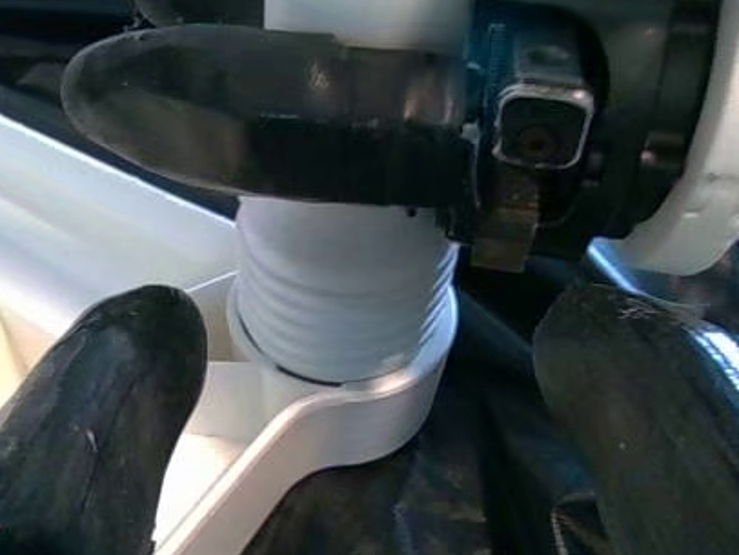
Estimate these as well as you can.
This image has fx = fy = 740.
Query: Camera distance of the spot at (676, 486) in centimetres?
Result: 7.3 cm or so.
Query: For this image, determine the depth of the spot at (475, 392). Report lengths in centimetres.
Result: About 19.3 cm from the camera.
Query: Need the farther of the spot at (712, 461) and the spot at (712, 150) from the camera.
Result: The spot at (712, 150) lies farther out.
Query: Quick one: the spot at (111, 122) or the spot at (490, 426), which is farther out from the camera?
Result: Probably the spot at (490, 426).
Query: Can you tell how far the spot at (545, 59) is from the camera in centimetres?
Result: I'd say 9.2 cm.
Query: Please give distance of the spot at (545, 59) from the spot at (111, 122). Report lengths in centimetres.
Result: approx 5.7 cm
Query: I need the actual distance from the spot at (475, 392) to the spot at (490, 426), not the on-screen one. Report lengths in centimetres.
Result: Around 1.1 cm, point to point.
